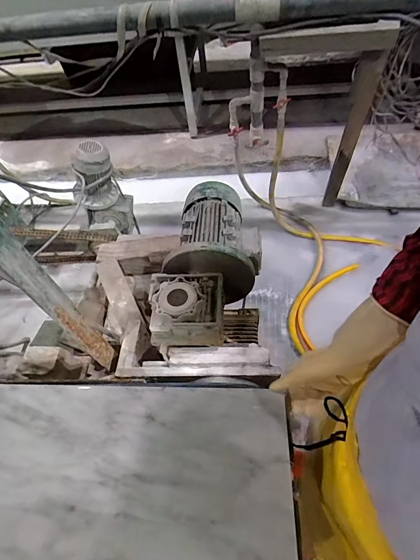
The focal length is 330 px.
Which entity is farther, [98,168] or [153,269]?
[98,168]

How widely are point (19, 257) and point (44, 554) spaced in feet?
1.405

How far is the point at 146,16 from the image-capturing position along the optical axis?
1.043 metres

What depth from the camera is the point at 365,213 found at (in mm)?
1862

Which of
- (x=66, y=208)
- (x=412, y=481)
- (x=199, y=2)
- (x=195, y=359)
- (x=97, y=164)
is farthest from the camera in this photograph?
(x=66, y=208)

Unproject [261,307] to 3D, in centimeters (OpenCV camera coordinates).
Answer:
(25.1, 13.4, 157.3)

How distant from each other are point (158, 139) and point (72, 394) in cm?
245.3

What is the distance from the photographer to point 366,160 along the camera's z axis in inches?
81.24

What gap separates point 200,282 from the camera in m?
0.647

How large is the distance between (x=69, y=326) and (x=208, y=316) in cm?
24.3

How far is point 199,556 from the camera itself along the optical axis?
1.471 ft

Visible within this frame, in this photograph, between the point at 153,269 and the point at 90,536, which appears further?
the point at 153,269

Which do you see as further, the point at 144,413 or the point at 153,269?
the point at 153,269

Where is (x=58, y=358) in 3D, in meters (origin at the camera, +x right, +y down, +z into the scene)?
(-0.351, 0.181, 0.754)

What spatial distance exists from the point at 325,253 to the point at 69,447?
1540 mm

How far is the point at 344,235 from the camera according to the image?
1.806 metres

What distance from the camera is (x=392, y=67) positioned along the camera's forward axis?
1.301 meters

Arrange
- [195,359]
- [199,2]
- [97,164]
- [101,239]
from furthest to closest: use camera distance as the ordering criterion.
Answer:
[101,239] > [97,164] > [199,2] > [195,359]

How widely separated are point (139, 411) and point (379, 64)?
4.820 feet

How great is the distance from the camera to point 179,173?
94.84 inches

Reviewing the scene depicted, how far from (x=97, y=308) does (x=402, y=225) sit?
166.1 centimetres

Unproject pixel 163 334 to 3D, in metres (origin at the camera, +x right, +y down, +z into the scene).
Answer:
(-0.090, 0.105, 0.626)

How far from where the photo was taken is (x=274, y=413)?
1.781 feet
